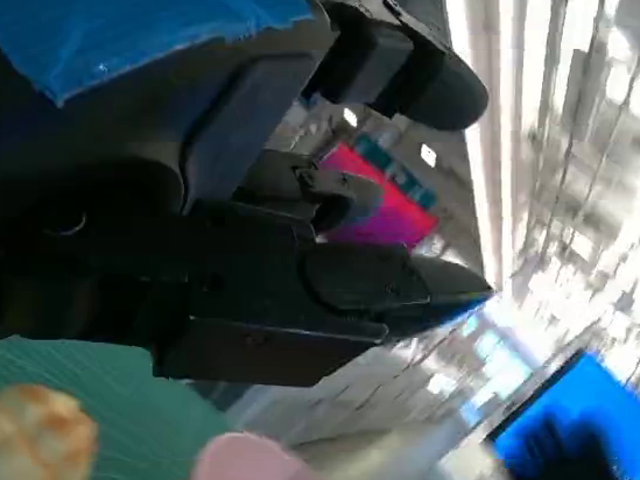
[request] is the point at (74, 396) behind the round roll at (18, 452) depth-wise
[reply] yes
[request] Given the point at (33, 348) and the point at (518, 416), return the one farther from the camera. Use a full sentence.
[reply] Measured from the camera, the farther of the point at (33, 348) and the point at (518, 416) is the point at (518, 416).
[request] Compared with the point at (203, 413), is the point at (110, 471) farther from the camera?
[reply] no
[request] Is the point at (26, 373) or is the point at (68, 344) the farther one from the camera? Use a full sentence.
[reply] Between the point at (26, 373) and the point at (68, 344), the greater distance from the camera belongs to the point at (68, 344).
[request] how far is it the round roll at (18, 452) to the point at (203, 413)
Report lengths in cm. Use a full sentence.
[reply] A straight line from the round roll at (18, 452) to the point at (203, 413) would be 27.9 cm long.
